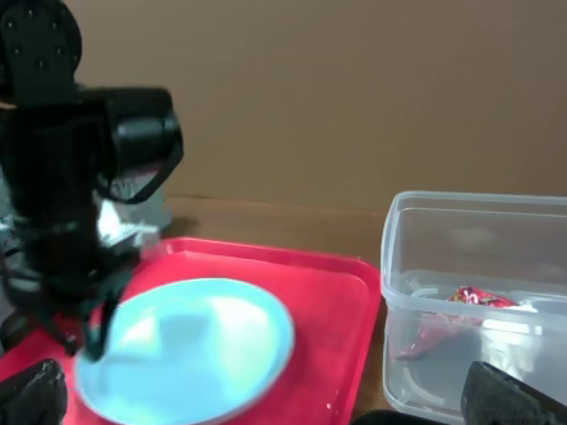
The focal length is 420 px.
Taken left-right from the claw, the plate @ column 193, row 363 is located 6.2 cm to the left.
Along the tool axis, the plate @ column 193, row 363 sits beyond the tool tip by 20.1 cm.
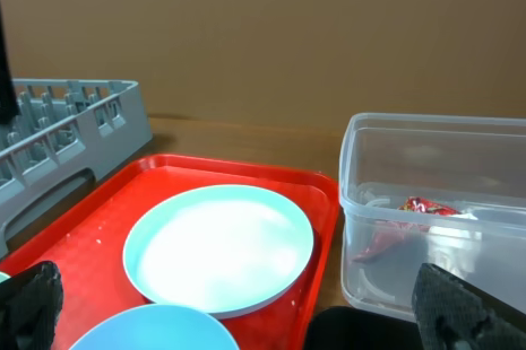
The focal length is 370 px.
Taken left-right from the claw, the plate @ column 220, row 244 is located 2.0 cm to the left.
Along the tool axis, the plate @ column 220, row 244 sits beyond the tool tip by 22.8 cm.
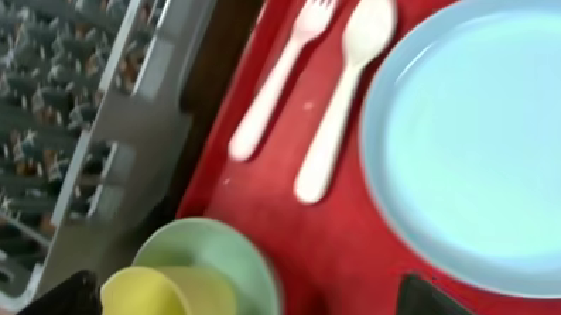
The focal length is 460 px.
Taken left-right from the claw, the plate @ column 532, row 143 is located 17.5 cm to the right.
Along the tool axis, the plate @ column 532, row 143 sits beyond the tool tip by 18.2 cm.
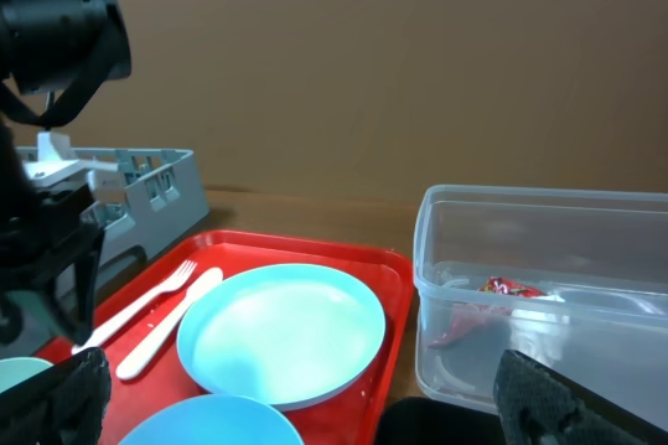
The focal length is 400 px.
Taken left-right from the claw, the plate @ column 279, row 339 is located 2.2 cm to the left.
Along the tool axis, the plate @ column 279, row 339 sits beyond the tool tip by 21.4 cm.
